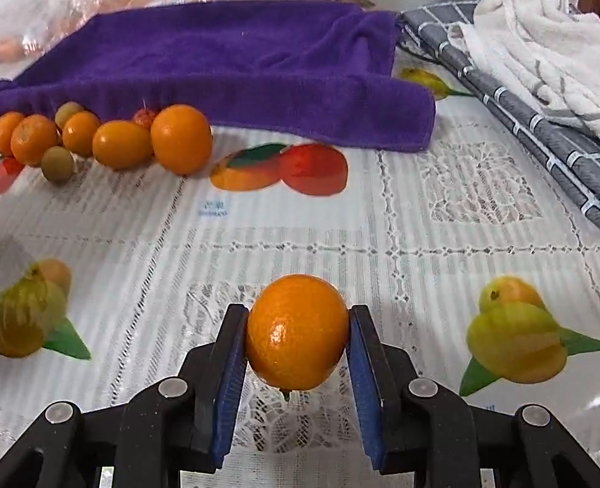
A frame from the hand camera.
Need depth of the surface at (131,112) from the camera. Answer: approx. 254 millimeters
what depth is the surface at (316,98) at Answer: approx. 234 millimeters
From the camera, how far is the surface at (395,323)? Answer: approx. 162 millimeters
What is the true 3D distance from the surface at (395,323) to the surface at (131,112)? Answer: approx. 234 millimeters
Pick the farther one: the surface at (149,417) or the surface at (36,142). Answer: the surface at (36,142)
